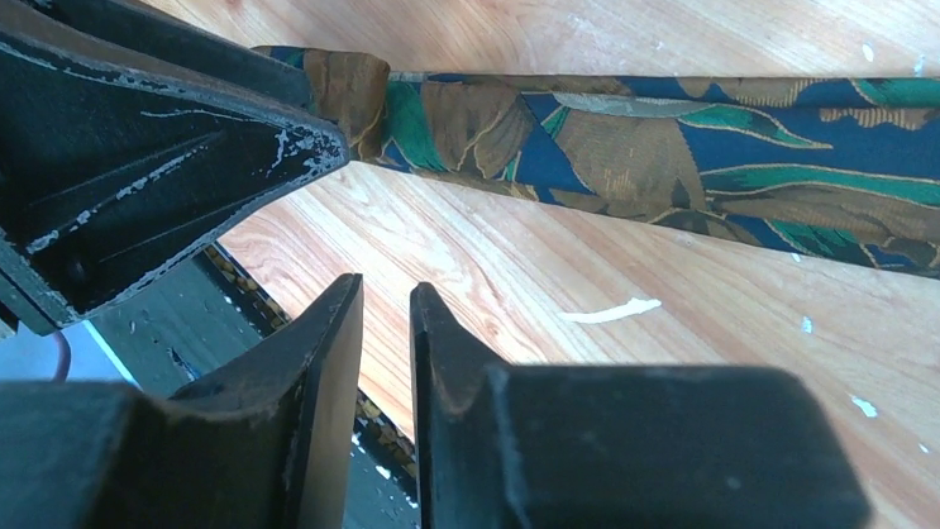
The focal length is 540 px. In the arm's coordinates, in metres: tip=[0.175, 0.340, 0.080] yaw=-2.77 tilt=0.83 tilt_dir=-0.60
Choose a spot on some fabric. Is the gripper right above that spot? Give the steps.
Fabric: pixel (785, 165)
Where the gripper would land: (484, 237)
Offset right in the picture ≈ 0.089 m
Offset up in the picture ≈ 0.034 m
Picture right, in the arm's axes = (cos(yaw), sin(yaw)) = (cos(-2.77), sin(-2.77)) = (-0.932, -0.363)
Picture up, in the arm's axes = (-sin(yaw), cos(yaw)) = (0.363, -0.932)
Move = offset right × picture right + offset up × picture up = 0.089 × (-0.932, -0.363) + 0.034 × (0.363, -0.932) = (-0.071, -0.064) m
Goal = tip + move = (0.175, 0.340) + (-0.071, -0.064) = (0.104, 0.276) m
Length of the move = √((-0.071)² + (-0.064)²) = 0.096 m
Lined up (within 0.02 m)? 0.096 ≥ 0.02, so no
